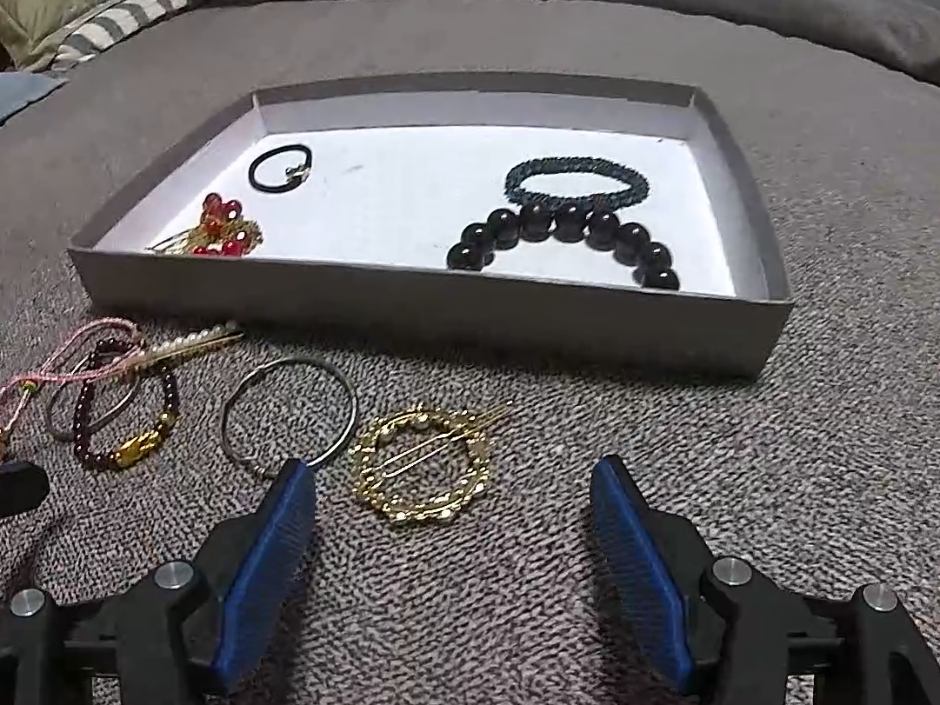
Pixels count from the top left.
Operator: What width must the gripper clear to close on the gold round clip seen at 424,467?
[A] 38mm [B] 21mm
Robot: A
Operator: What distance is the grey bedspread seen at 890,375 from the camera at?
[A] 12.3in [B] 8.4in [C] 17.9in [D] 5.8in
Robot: D
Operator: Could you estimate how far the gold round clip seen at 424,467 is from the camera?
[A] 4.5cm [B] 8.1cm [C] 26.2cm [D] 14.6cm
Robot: D
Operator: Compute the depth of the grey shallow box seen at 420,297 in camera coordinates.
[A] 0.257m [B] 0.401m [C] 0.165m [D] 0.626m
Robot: C
